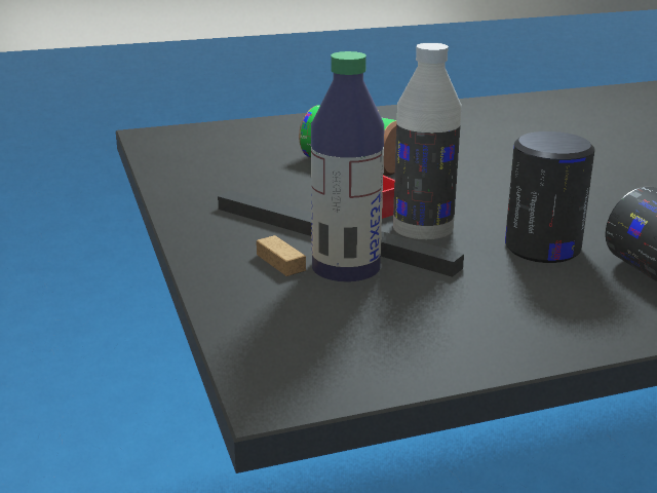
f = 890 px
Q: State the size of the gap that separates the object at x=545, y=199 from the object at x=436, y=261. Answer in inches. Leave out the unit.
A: 2.3
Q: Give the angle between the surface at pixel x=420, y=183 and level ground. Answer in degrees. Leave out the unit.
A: 90
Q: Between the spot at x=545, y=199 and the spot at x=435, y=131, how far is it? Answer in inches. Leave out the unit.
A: 4.8
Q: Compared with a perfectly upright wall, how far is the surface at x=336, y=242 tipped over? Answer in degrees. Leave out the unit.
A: 0
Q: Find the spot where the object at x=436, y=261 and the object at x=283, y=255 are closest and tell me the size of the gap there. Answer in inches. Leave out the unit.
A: 1.9
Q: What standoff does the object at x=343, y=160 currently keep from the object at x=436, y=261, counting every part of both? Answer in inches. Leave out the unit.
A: 0.2
